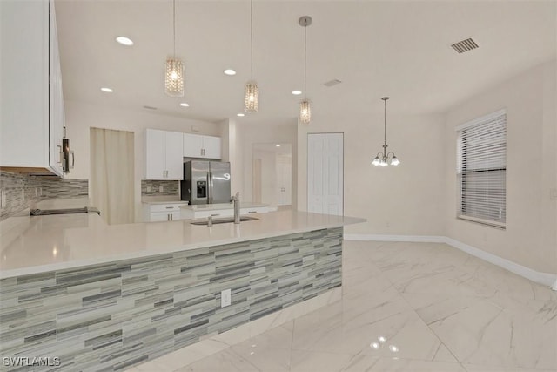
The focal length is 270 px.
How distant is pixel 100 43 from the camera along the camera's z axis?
108 inches

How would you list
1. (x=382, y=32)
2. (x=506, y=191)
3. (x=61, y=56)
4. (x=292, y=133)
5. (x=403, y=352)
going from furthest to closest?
(x=292, y=133)
(x=506, y=191)
(x=61, y=56)
(x=382, y=32)
(x=403, y=352)

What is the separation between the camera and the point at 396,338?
2.13 meters

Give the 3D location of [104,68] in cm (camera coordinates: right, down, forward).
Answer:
(-213, -144, 331)

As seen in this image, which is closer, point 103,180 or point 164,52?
point 164,52

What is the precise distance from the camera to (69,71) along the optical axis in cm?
340

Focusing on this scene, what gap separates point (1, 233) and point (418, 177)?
606 cm

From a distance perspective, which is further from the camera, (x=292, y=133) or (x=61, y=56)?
(x=292, y=133)

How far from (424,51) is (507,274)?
3.08 m

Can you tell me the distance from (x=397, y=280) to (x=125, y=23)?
13.2ft

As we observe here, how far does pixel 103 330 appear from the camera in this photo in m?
1.51

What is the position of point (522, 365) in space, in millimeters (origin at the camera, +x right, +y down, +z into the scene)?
(1648, 1210, 1821)

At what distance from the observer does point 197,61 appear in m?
3.14

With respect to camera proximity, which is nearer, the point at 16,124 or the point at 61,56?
the point at 16,124

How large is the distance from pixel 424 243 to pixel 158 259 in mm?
5309

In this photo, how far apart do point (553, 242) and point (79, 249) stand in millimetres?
4674

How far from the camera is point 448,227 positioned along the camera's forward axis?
17.5ft

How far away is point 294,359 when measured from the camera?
1892 millimetres

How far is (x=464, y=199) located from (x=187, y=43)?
17.3 ft

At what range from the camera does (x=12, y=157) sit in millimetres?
1231

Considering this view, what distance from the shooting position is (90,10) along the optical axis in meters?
2.24

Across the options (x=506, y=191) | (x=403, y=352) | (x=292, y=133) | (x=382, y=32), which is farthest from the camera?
(x=292, y=133)

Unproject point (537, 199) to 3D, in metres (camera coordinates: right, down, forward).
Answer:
(3.25, 0.16, 3.38)
